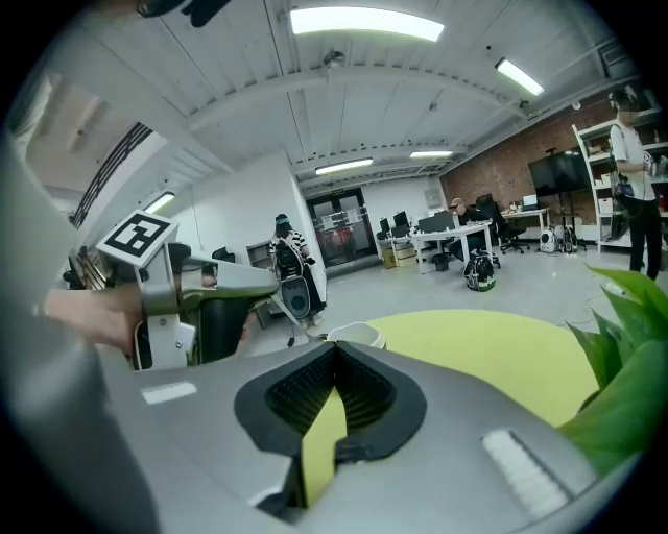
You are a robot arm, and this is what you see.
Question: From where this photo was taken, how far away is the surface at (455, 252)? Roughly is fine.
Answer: 2.2 m

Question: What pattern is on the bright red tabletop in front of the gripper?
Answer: The tabletop isn't red; it is plain yellow-green.

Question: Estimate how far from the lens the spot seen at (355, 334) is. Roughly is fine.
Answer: 0.3 m

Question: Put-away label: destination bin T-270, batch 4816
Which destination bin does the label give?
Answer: Bin T-270

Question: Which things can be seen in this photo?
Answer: In view are a gripper, a handheld device with a black-and-white marker, a table, green leaves, several people, desks, a backpack, a large dark screen, shelves and ceiling lights.

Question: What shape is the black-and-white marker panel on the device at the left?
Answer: The marker panel is square.

